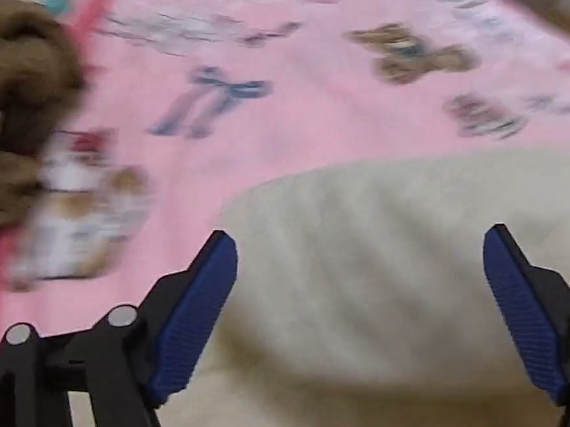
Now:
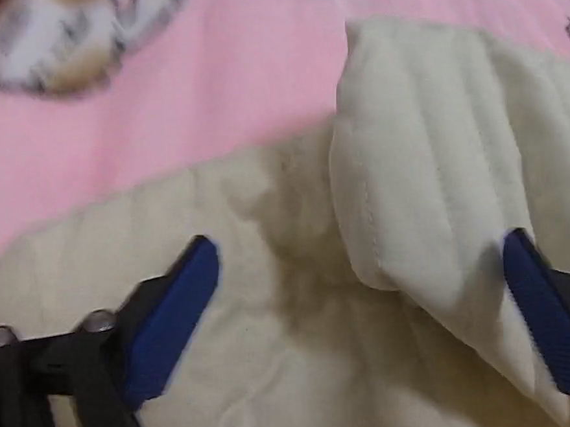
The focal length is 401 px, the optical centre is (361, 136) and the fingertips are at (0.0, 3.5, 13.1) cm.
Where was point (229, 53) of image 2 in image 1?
[184, 226]
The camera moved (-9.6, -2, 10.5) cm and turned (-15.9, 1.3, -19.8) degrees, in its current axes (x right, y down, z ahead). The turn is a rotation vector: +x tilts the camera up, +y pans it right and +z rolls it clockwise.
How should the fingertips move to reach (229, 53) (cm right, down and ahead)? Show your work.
Match in image 1: (184, 226)
Lens distortion: too large to triangulate
Depth ≈ 23.7 cm
Right of the camera ≈ -8.2 cm
Down from the camera ≈ -5.2 cm
Offset = (right, down, depth) − fingertips = (-8.2, -5.2, 23.7) − (0.0, 3.5, 13.1) = (-8.2, -8.7, 10.6) cm
Between the fingers? no
